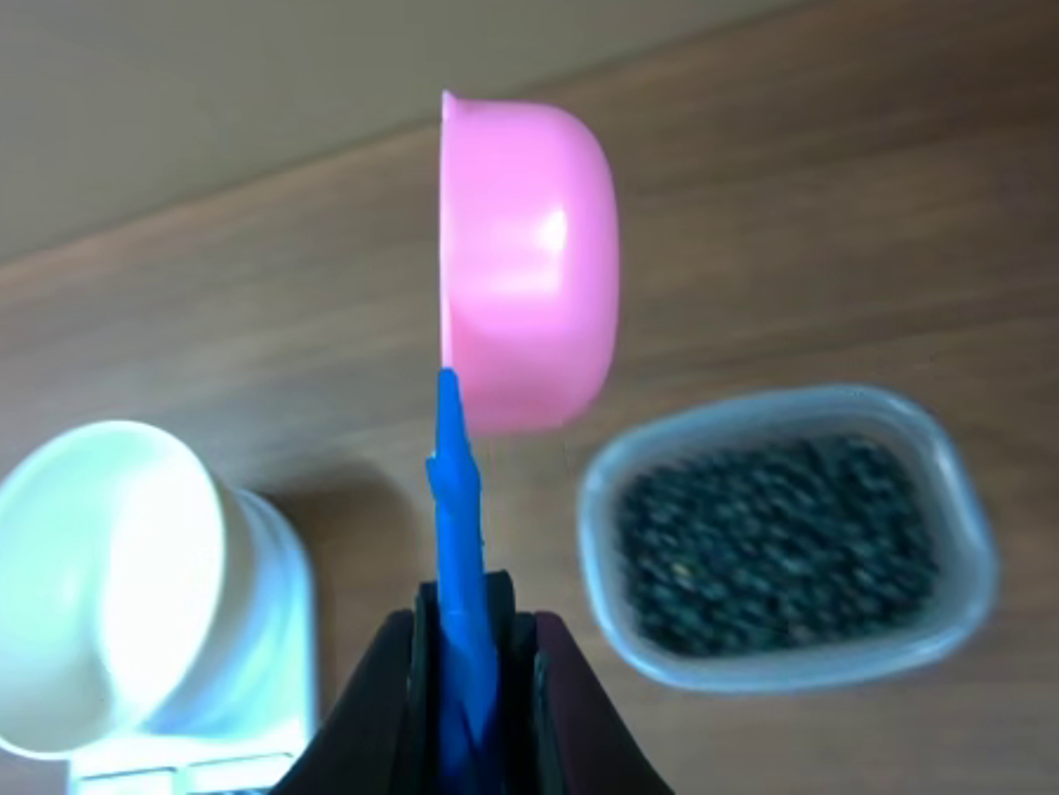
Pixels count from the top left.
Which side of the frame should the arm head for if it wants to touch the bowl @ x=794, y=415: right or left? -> right
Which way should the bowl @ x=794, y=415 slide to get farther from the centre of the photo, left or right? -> right
